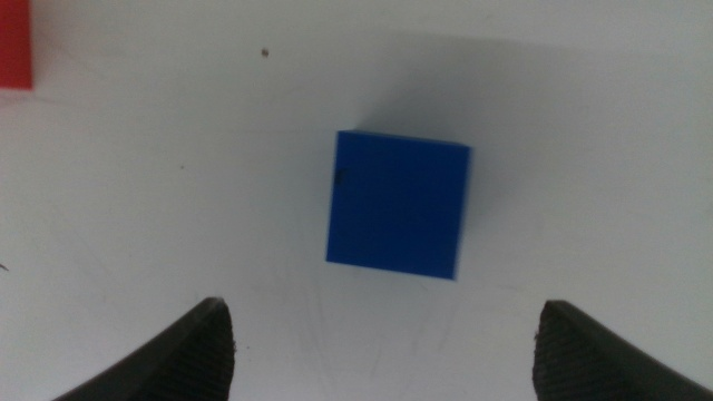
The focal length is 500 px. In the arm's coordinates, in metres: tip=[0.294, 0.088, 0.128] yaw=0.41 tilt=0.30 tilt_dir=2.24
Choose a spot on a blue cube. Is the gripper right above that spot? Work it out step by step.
Blue cube: pixel (399, 174)
Going straight down, the gripper lands at: (386, 276)
Gap right in the image ≈ 0.004 m
Gap up in the image ≈ 0.039 m
Image right, in the arm's axes = (cos(yaw), sin(yaw)) = (cos(0.41), sin(0.41)) = (0.917, 0.399)
Image up, in the arm's axes = (-sin(yaw), cos(yaw)) = (-0.399, 0.917)
Move = gap right * image right + gap up * image up = 0.004 * (0.917, 0.399) + 0.039 * (-0.399, 0.917) = (-0.012, 0.037) m
Goal = tip + move = (0.294, 0.088) + (-0.012, 0.037) = (0.282, 0.125) m
Length of the move = sqrt((-0.012)^2 + 0.037^2) = 0.039 m
Lined up (within 0.02 m)? 0.039 >= 0.02, so no
